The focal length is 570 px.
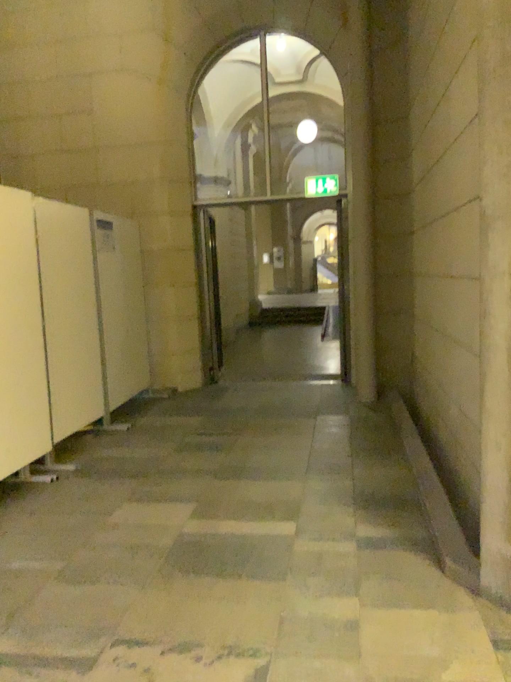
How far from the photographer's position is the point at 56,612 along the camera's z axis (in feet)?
7.42

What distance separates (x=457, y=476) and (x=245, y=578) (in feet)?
4.51

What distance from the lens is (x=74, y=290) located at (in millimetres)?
4559

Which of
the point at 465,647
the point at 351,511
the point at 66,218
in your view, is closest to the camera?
the point at 465,647

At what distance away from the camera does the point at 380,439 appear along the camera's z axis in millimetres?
4438

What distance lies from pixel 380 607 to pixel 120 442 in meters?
2.82

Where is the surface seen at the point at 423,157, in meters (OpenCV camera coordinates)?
(1.24, -1.29, 4.16)

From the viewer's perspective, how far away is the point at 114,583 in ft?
8.05

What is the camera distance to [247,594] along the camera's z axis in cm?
233

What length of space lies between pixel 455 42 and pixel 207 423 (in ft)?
11.1

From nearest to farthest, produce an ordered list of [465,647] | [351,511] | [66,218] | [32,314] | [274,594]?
[465,647], [274,594], [351,511], [32,314], [66,218]

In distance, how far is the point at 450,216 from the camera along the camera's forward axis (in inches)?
130

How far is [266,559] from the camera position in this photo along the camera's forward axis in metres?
2.61

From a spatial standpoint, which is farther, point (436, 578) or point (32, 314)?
point (32, 314)

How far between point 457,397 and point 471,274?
2.57ft

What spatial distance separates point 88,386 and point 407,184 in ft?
10.6

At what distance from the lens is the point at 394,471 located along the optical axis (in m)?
3.68

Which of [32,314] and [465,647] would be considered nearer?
[465,647]

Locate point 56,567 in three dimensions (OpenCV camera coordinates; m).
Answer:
(-0.92, 1.08, 2.62)

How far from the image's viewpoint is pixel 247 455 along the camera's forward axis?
162 inches

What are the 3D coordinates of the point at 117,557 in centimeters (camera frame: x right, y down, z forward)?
(-65, 106, 269)

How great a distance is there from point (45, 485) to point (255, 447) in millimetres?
1495
